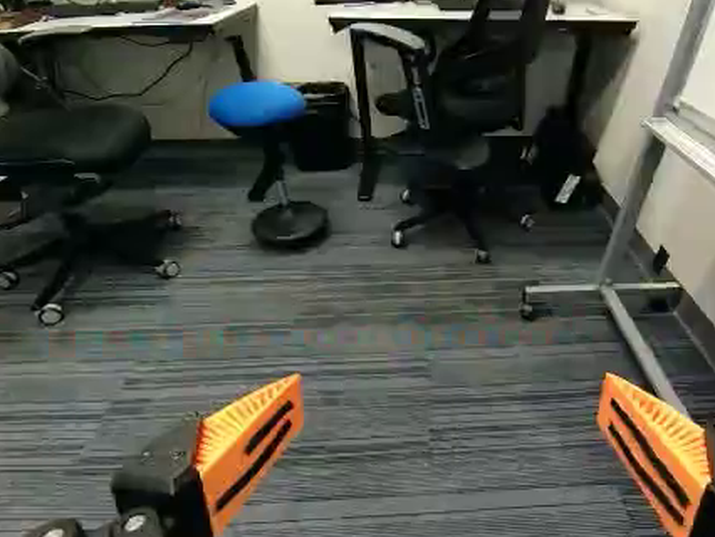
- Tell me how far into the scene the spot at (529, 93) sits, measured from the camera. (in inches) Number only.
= 84.7
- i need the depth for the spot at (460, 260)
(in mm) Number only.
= 1617
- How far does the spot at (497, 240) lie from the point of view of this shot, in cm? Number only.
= 170.5
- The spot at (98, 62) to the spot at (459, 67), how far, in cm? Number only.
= 211.6
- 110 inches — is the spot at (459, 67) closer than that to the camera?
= Yes
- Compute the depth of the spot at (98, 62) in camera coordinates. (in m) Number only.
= 2.488
